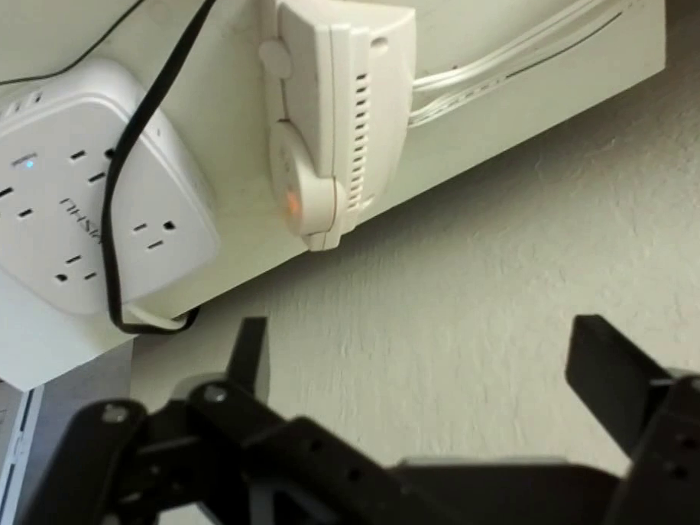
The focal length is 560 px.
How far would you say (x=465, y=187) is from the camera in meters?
0.400

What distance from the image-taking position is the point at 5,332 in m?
0.339

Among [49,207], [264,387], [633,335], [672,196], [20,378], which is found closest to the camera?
[264,387]

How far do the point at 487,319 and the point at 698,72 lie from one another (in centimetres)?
23.2

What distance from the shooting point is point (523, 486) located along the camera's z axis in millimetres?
92

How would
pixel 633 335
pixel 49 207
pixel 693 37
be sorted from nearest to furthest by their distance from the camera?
pixel 49 207 < pixel 633 335 < pixel 693 37

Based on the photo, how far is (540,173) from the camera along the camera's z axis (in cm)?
38.7

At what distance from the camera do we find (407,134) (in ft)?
1.050

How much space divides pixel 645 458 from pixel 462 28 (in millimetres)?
247

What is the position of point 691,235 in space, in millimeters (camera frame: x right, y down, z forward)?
(183, -14, 312)

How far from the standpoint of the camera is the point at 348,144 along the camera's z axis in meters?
0.233

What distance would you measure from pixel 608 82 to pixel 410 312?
0.577 feet

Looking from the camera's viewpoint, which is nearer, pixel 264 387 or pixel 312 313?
pixel 264 387

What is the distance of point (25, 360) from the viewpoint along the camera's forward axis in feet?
1.176

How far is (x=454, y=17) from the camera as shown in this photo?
281 mm

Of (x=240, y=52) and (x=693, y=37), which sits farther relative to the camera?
(x=693, y=37)

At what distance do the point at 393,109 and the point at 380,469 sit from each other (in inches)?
7.47

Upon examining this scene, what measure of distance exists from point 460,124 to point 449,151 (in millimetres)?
18

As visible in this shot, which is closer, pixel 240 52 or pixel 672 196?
pixel 240 52

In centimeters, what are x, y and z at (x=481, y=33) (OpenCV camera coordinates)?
(6.7, -11.7, 29.1)

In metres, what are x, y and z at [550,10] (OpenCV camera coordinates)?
(0.102, -0.128, 0.293)

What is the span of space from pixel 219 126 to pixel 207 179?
0.033 metres

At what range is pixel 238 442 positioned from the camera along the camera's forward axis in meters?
0.095
